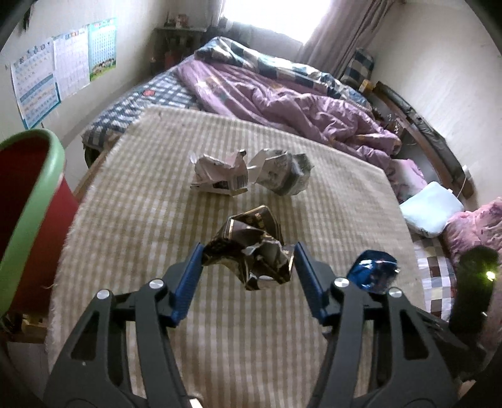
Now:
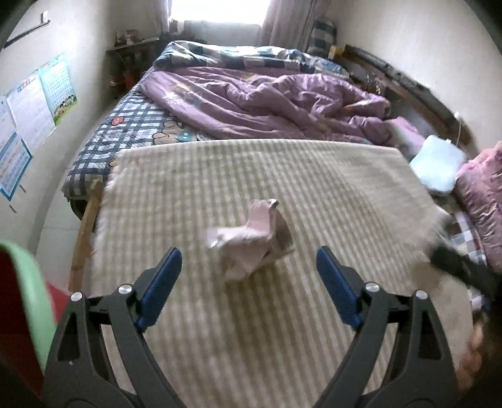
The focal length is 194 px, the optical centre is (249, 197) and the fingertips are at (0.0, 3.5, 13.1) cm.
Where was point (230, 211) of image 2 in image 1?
[212, 156]
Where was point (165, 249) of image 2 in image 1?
[157, 166]
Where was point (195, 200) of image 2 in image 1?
[190, 145]
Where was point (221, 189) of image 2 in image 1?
[211, 144]
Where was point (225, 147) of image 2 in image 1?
[225, 121]
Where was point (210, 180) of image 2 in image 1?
[206, 137]
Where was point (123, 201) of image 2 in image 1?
[140, 133]
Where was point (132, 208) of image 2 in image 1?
[145, 139]
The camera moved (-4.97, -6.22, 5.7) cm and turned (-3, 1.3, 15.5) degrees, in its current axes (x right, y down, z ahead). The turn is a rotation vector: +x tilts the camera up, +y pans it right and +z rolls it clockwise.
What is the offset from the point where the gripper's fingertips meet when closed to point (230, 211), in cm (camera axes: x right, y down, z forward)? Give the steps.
Same point in image 1: (212, 156)
Lens distortion: small
With the camera's turn undone = (212, 156) rotated by (3, -1.3, -15.5) degrees = (196, 157)
Parallax in y = 157 − 211 = -54 px
Pixels from centre = 157 − 197 = -40 px
Depth = (focal length × move down − pixels from centre × move ahead) ÷ parallax = (194 × (-6.22) − (-40) × 5.7) ÷ (-54) = (-1206.68 − (-228)) ÷ (-54) = -978.68 ÷ (-54) = 18.1 cm
Right of the camera = (x − centre x) × depth ÷ focal length = (230 − 249) × 18.1 ÷ 194 = -1.8 cm
Down from the camera = (y − centre y) × depth ÷ focal length = (211 − 197) × 18.1 ÷ 194 = 1.3 cm
Offset = (right, down, depth) − fingertips = (-1.8, 1.3, 18.1) − (0.0, 3.5, 13.1) = (-1.8, -2.2, 5.0) cm
Is that point where the fingertips would close? no
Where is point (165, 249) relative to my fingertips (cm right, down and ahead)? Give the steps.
Same point in image 1: (157, 166)
Lens distortion: too large to triangulate
Estimated depth ≈ 15.2 cm
Right of the camera ≈ -7.3 cm
Down from the camera ≈ 4.5 cm
Offset = (right, down, depth) − fingertips = (-7.3, 4.5, 15.2) − (0.0, 3.5, 13.1) = (-7.3, 1.0, 2.1) cm
Is that point where the fingertips would close? no
